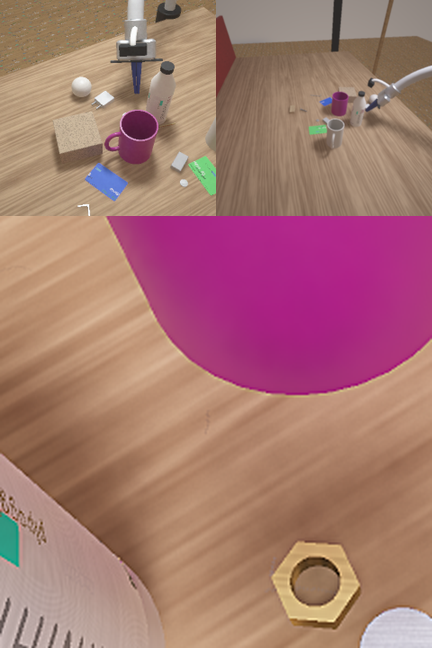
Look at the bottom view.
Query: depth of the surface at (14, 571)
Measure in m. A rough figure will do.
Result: Roughly 0.11 meters
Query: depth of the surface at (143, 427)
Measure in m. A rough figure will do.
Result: Roughly 0.21 meters
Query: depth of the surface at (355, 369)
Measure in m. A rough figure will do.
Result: Roughly 0.20 meters
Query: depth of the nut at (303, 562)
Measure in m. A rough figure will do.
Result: Roughly 0.18 meters
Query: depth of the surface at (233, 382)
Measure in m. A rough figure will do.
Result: Roughly 0.21 meters
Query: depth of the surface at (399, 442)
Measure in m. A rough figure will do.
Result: Roughly 0.20 meters
